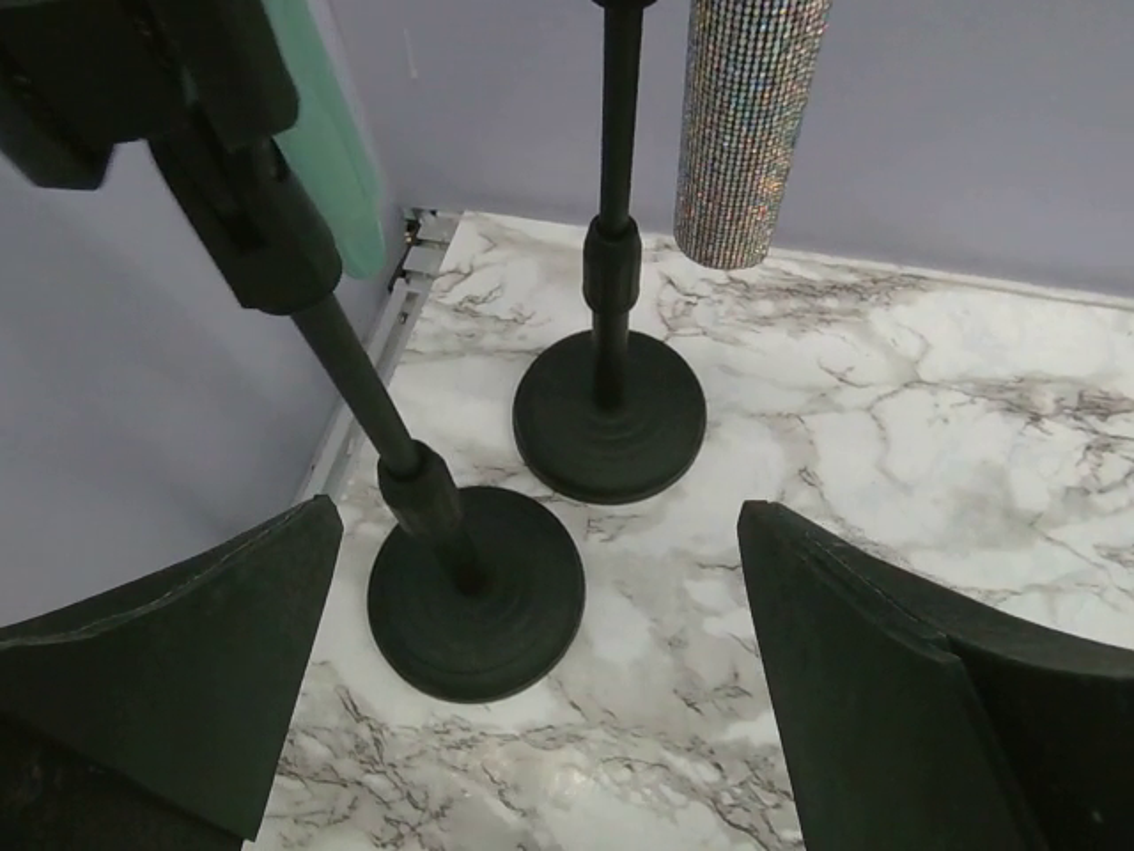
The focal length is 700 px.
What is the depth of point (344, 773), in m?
0.320
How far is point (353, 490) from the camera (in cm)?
38.9
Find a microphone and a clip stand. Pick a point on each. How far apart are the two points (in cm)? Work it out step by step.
Microphone: pixel (753, 48), depth ≈ 19.3 cm
Clip stand: pixel (608, 412), depth ≈ 38.5 cm
Offset in the image plane ≈ 10.1 cm
Depth offset = 38.5 − 19.3 = 19.2 cm
Straight-line distance = √(offset in the image plane² + depth offset²) = √(10.1² + 19.2²) = 21.7 cm
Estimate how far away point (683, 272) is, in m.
0.454
